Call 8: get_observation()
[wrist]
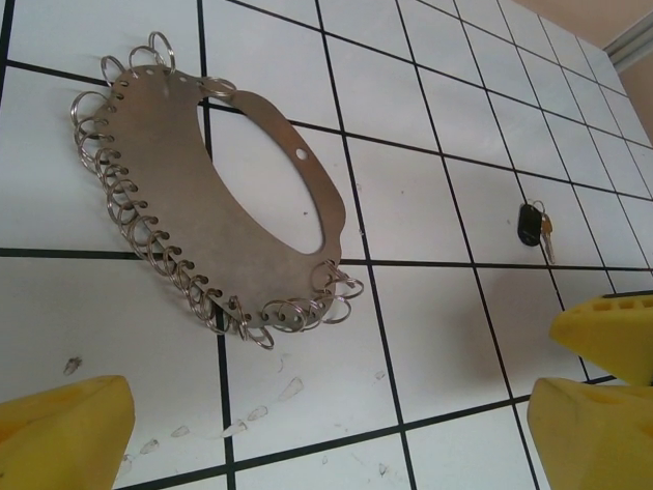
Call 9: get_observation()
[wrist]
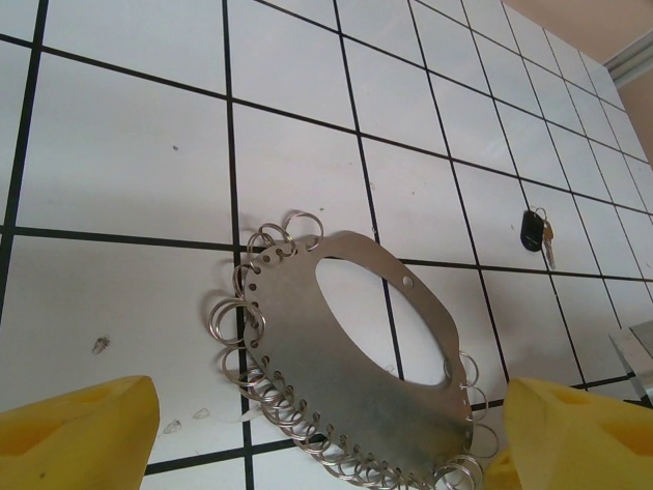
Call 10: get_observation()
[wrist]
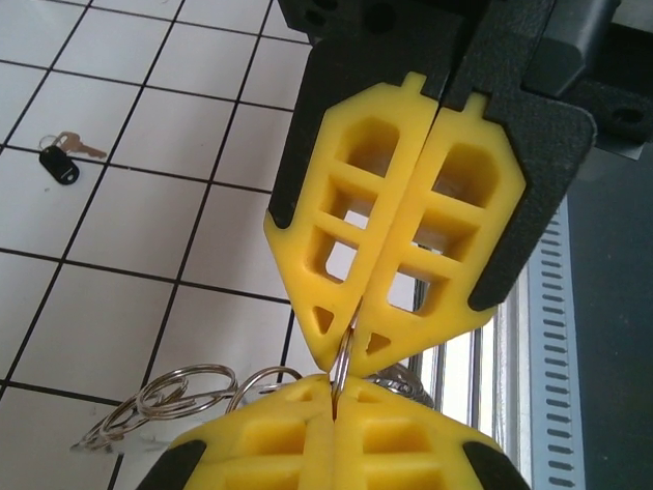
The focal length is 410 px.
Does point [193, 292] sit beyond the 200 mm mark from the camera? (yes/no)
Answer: yes
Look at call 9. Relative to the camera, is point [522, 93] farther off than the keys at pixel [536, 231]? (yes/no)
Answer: yes
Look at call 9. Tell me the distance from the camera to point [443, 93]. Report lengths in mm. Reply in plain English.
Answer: The distance between the camera and point [443, 93] comes out to 394 mm.
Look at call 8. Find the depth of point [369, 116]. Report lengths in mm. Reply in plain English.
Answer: The camera is separated from point [369, 116] by 322 mm.
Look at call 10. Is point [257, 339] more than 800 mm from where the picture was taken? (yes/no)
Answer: no
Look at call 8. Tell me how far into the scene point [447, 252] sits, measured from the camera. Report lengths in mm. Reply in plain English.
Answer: The distance from the camera to point [447, 252] is 307 mm.
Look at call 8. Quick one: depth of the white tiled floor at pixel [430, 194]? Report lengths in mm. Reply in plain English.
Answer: The distance between the camera and the white tiled floor at pixel [430, 194] comes out to 323 mm.
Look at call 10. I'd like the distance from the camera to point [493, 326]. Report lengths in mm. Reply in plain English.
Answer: Point [493, 326] is at a depth of 342 mm.
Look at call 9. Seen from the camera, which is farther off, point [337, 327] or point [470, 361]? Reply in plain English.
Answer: When point [337, 327] and point [470, 361] are compared by camera distance, the farther is point [470, 361].
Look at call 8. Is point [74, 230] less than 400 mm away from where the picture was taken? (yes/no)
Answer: yes
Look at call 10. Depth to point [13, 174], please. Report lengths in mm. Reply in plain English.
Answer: The range from the camera to point [13, 174] is 371 mm.
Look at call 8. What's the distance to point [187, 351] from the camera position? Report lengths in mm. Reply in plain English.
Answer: Point [187, 351] has a depth from the camera of 191 mm.
